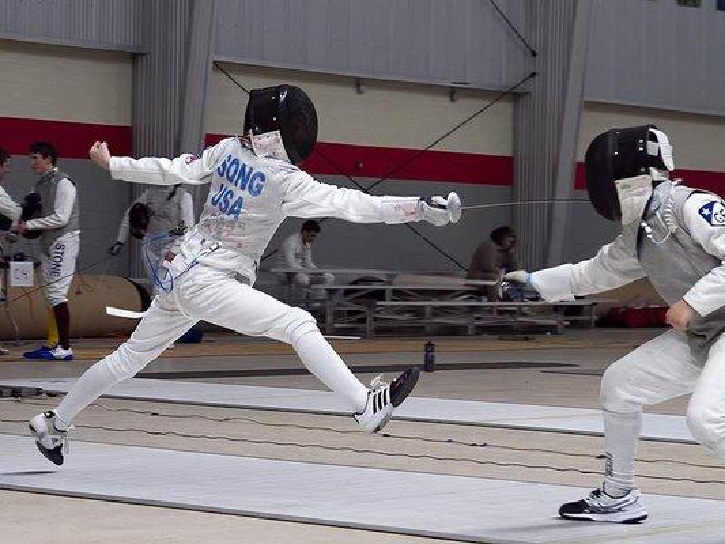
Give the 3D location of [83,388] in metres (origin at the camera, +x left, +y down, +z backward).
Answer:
(1.15, 0.48, -6.65)

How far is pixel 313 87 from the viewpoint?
64.5ft

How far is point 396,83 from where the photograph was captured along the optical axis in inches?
807

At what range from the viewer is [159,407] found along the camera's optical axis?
9455 millimetres

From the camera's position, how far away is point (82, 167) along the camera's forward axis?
1783 cm

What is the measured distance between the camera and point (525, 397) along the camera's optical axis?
10.6 metres

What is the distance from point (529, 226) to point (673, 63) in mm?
3754

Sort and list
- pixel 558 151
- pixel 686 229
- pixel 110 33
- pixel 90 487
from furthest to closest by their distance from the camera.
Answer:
pixel 558 151 → pixel 110 33 → pixel 90 487 → pixel 686 229

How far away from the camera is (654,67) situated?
23.0 metres

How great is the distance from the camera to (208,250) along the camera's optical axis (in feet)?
21.5

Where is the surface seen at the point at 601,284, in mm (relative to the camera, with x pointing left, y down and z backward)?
(-828, 45, -5561)

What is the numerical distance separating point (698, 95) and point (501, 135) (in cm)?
364

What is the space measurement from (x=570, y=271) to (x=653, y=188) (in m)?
0.46

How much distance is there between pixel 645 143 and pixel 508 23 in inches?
638

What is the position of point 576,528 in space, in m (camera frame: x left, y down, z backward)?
(-0.71, 0.85, -5.34)

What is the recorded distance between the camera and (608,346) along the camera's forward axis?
17.4 meters

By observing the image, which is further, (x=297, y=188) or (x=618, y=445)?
(x=297, y=188)

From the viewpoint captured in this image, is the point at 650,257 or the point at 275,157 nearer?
the point at 650,257

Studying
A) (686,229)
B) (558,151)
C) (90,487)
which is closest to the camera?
(686,229)

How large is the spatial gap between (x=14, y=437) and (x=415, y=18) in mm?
13359

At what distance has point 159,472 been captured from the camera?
6.61 metres

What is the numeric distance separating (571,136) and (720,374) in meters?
16.4

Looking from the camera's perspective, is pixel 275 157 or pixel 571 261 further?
pixel 571 261
